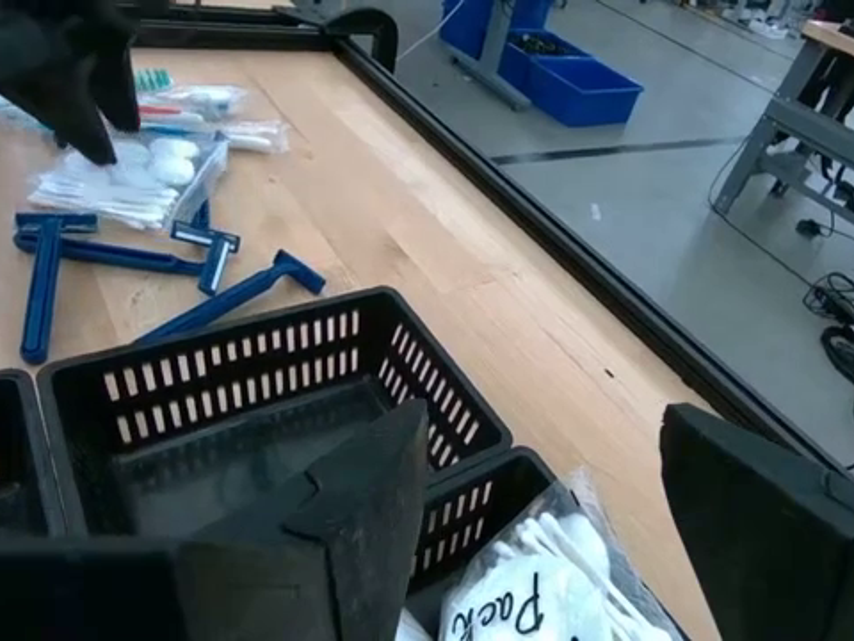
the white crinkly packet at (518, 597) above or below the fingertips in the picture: Below.
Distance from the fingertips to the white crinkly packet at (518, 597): 11.9 centimetres.
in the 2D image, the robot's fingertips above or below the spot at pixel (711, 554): Above.
